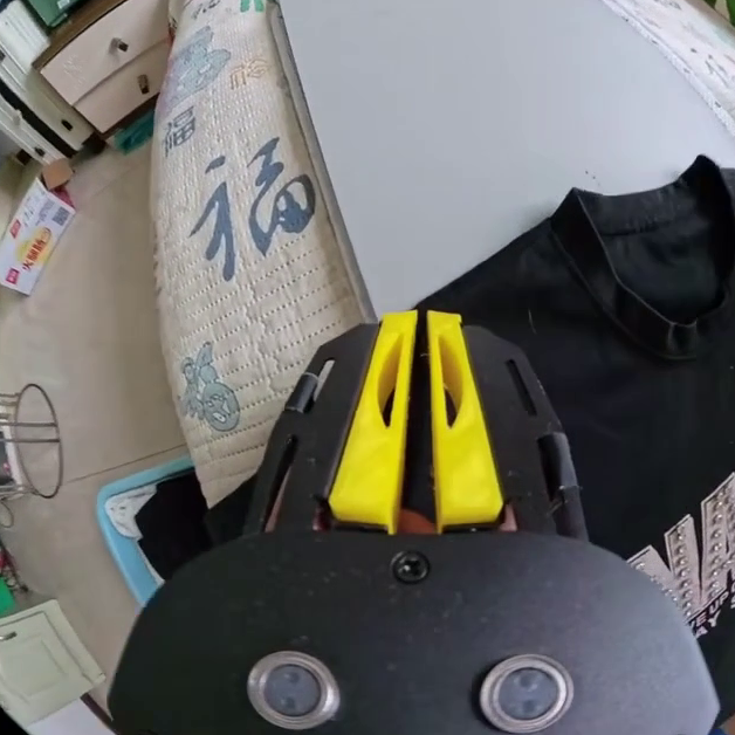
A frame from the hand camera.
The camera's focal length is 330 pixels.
Q: Which has more distance from the camera: the patterned bed mat at <228, 205> or the grey board at <464, 111>?
A: patterned bed mat
Q: Estimate the distance between the camera and the spot at pixel <610, 176>. Answer in millimetres. Leave out the unit.
A: 170
Q: How far is the spot at pixel <578, 131> away from the patterned bed mat at <228, 205> in millimetres? Leave out the unit.
A: 291
Q: Compute the norm of the vector from the spot at pixel <610, 176> to the grey board at <464, 111>. Answer in millimetres. Leave out the unit.
A: 124
Q: Where along the depth axis is the spot at pixel <623, 322>, counting from the camera in millimetres? Leave out the unit.
A: 158
Q: Tell me if the spot at pixel <606, 396> is beyond 300mm from the camera.
A: No
Q: Can you see whether the spot at pixel <651, 535> or the spot at pixel <578, 131> is farther from the camera?
A: spot at pixel <578, 131>
Q: I want to know how far the spot at pixel <535, 330> is from the camera. Answer in millimetres. Leave out the unit.
A: 168
